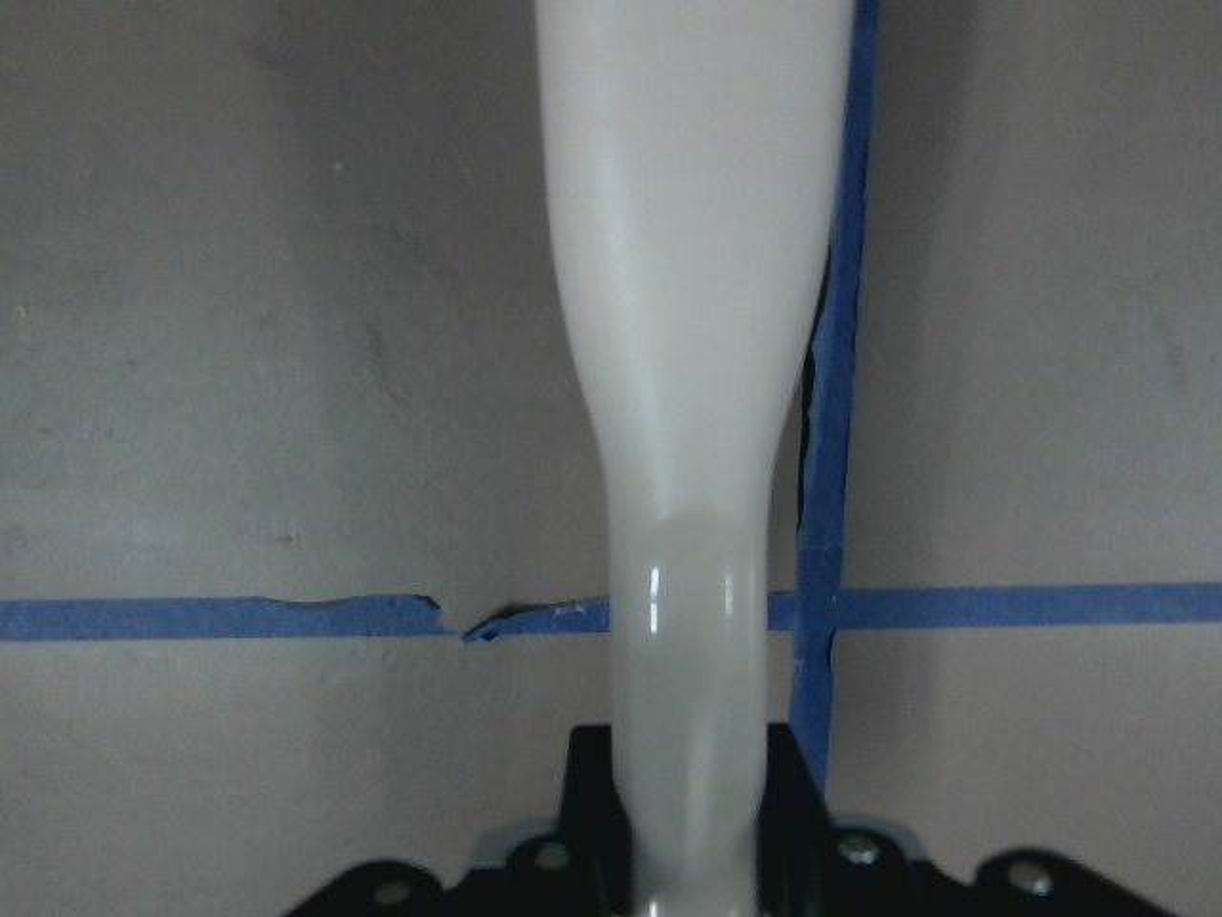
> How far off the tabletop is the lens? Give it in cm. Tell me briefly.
The camera is 18 cm above the tabletop.
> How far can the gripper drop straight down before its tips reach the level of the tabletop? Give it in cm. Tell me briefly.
The tool tip's height over the tabletop is 4 cm.
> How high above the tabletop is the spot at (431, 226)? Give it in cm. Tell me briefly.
Measured up from the tabletop, the spot at (431, 226) is at 0 cm.
